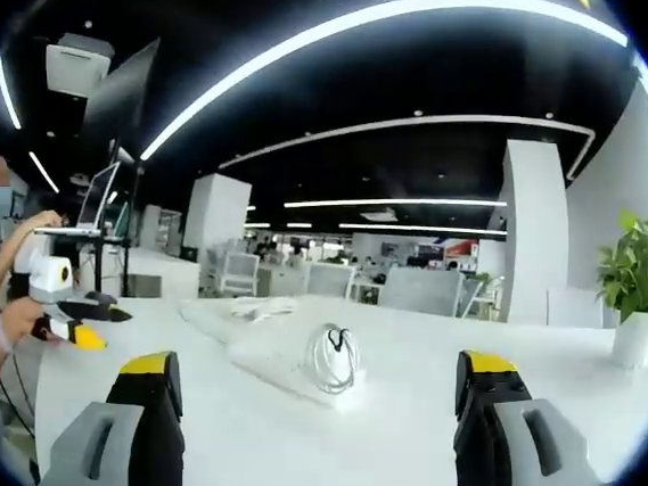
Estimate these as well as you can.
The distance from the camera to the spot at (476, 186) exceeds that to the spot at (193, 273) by 1.72 meters.
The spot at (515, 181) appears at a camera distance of 2.16 meters.
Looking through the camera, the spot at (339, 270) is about 2.22 meters away.
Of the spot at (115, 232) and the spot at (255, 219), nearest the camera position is the spot at (115, 232).
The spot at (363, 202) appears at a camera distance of 5.03 meters.
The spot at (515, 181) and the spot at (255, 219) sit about 5.60 meters from each other.
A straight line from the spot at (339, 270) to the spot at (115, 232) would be 1.89 meters long.
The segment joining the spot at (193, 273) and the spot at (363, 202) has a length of 3.84 meters.
